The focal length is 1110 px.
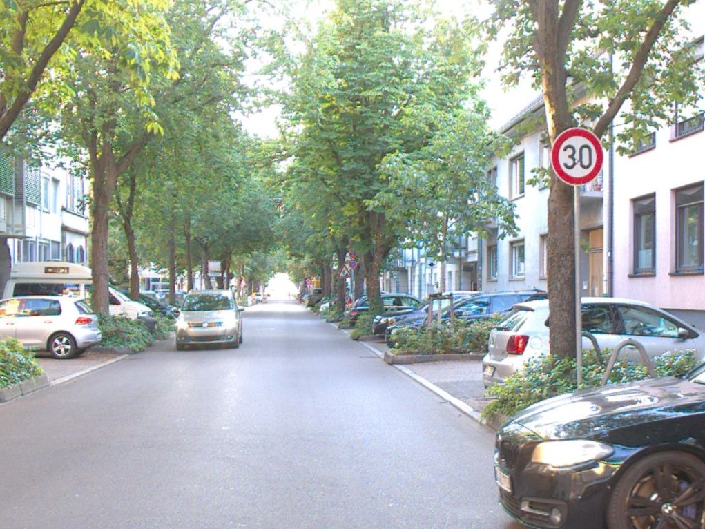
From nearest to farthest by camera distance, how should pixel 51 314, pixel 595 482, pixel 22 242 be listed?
pixel 595 482
pixel 51 314
pixel 22 242

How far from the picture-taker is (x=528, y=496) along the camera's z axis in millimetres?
6631

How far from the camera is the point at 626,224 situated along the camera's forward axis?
29.5 m

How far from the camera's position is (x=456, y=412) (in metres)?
15.0

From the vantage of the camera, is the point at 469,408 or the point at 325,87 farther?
the point at 325,87

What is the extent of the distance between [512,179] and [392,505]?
3826 centimetres

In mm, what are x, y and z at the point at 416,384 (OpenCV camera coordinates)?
(1138, 2015, 19668)

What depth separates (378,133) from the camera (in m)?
39.0

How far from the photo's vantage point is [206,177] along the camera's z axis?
42.2 metres

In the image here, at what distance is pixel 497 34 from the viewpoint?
13.7m

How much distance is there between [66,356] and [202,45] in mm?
9546

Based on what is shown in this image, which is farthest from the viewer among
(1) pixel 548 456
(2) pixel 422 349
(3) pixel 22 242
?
(3) pixel 22 242

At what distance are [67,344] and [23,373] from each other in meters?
9.60

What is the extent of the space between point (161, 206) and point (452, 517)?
119 feet

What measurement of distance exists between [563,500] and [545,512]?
185 millimetres

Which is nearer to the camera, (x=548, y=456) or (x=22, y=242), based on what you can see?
(x=548, y=456)

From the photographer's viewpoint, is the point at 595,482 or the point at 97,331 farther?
the point at 97,331

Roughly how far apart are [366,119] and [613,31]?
22.9 metres

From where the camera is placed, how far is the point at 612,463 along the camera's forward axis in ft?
20.7

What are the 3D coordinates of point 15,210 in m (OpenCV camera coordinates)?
(-11.91, -1.83, 40.50)

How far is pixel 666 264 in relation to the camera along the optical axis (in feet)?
86.2

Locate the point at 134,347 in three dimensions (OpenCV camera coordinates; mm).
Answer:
(-5893, 2165, 30759)

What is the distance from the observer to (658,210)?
2688cm
